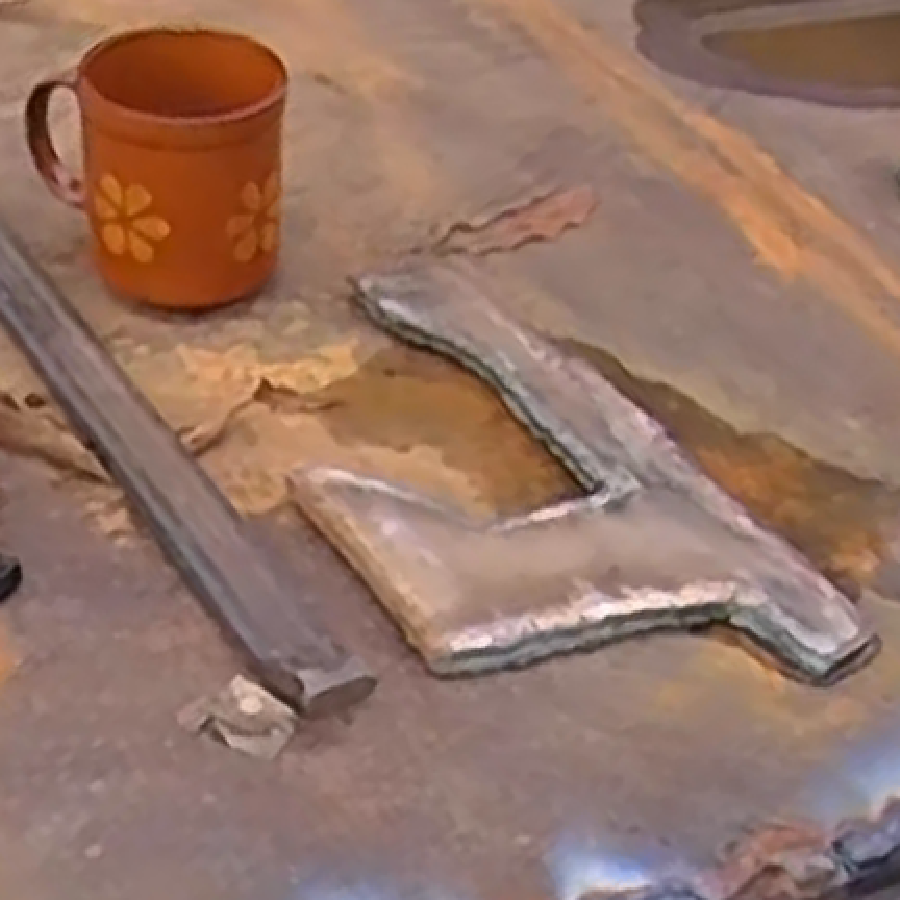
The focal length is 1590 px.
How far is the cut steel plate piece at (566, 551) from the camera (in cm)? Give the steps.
Edge pixels: (371, 273), (821, 685)
True size ≈ 20.7 cm
Size in the image = √((821 - 371)² + (685 - 273)²) = 610 px
Distance = focal length · true size / size in the image = 1590 · 20.7 / 610 = 54.0 cm
